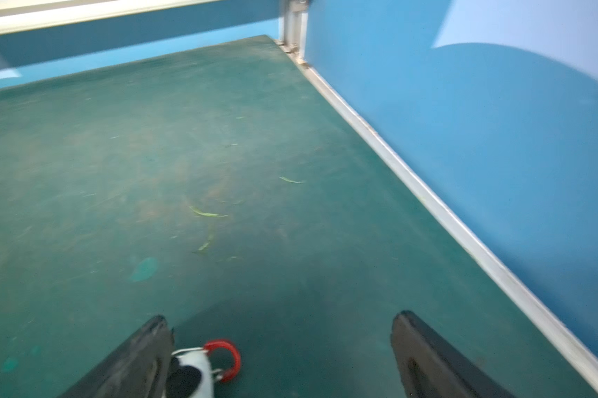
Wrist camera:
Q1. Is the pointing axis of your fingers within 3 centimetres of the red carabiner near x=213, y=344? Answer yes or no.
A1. No.

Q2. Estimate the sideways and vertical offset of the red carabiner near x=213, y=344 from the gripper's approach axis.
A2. 4.1 centimetres left and 6.0 centimetres down.

